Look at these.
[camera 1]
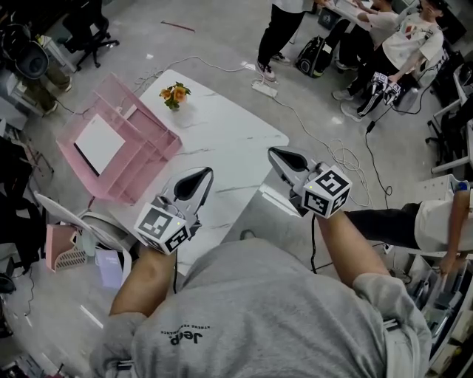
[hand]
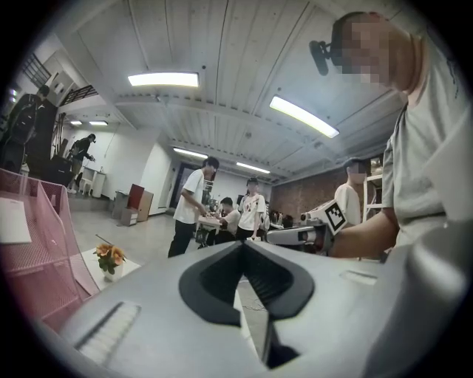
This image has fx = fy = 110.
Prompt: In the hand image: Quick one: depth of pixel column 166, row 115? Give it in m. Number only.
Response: 2.28

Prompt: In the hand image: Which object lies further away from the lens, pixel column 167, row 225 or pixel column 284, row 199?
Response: pixel column 284, row 199

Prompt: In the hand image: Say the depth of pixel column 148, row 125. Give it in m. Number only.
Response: 2.75

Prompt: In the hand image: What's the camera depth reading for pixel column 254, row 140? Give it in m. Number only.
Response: 2.84

